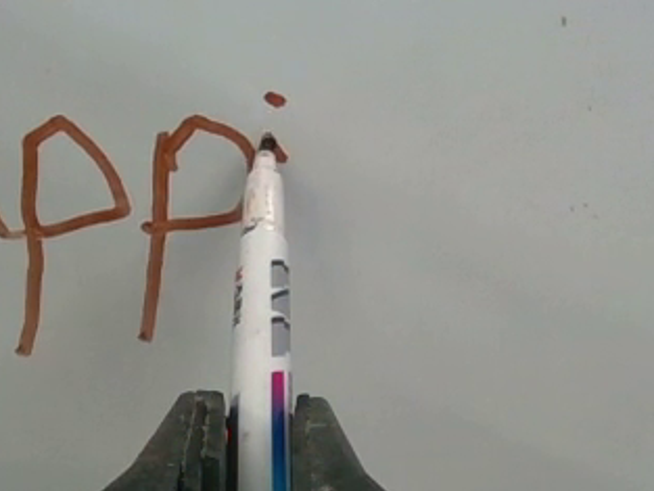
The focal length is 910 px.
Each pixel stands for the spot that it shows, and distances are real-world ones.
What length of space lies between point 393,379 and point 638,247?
0.069 metres

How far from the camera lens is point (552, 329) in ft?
0.762

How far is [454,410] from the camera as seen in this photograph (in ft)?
0.797

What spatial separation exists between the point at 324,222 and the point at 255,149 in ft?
0.079

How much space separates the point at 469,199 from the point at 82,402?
0.362ft

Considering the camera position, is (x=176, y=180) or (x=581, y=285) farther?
(x=581, y=285)

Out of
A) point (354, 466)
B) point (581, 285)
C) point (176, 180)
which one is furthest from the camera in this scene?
point (581, 285)

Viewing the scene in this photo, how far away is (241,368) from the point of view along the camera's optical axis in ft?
0.487

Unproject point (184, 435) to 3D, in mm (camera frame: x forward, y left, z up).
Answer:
(122, 19, -26)

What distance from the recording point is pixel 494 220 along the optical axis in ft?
0.709

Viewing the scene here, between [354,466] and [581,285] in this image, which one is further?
[581,285]

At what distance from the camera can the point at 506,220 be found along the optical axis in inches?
8.52

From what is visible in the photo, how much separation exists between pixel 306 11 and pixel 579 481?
0.156m

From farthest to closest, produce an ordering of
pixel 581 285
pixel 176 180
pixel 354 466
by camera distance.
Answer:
1. pixel 581 285
2. pixel 176 180
3. pixel 354 466

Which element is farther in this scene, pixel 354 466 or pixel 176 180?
pixel 176 180

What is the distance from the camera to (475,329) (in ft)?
0.756

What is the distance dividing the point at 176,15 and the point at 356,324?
8.6 cm

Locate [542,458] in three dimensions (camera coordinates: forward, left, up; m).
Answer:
(0.254, -0.060, -0.060)

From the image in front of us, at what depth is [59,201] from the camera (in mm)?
204

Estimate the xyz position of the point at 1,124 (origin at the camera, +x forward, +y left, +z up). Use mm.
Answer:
(194, 70, 26)

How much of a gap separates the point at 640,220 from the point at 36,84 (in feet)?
0.465

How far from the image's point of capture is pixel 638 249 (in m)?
0.223

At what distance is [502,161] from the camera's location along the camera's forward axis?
20.9 cm
